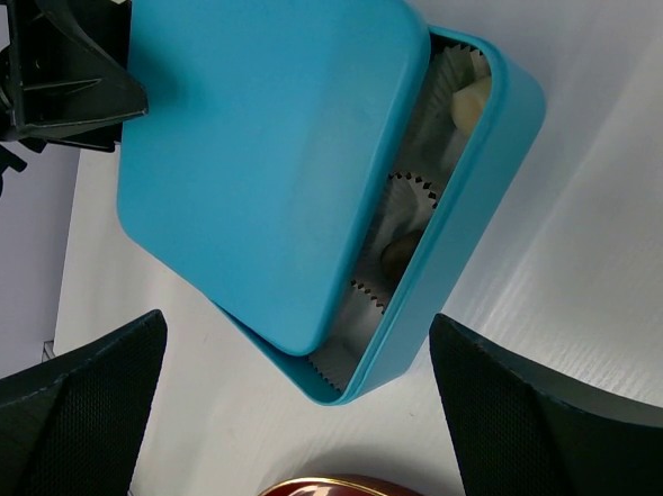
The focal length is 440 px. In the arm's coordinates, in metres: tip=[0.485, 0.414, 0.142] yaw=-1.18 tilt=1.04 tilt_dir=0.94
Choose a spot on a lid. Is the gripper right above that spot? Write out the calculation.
Lid: at (256, 162)
Where the gripper would land: (447, 295)
Error right in the picture ≈ -0.068 m
Error up in the picture ≈ 0.069 m
Picture right, in the arm's axes = (cos(yaw), sin(yaw)) = (cos(-1.18), sin(-1.18)) = (0.381, -0.925)
Picture up, in the arm's axes = (-sin(yaw), cos(yaw)) = (0.925, 0.381)
Move = error right * picture right + error up * picture up = -0.068 * (0.381, -0.925) + 0.069 * (0.925, 0.381) = (0.038, 0.089) m
Target = tip + move = (0.485, 0.414) + (0.038, 0.089) = (0.523, 0.503) m
Length of the move = sqrt(0.038^2 + 0.089^2) = 0.097 m
Lined up (within 0.02 m)? 0.097 >= 0.02, so no
